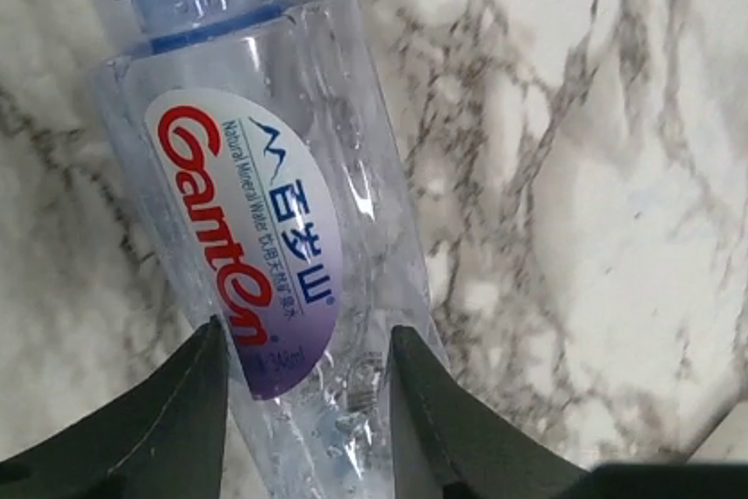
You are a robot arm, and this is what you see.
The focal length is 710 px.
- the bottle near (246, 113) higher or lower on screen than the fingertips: higher
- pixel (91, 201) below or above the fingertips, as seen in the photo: above
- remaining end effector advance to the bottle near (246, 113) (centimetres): 1.6
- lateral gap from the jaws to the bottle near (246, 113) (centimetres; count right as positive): -1.0
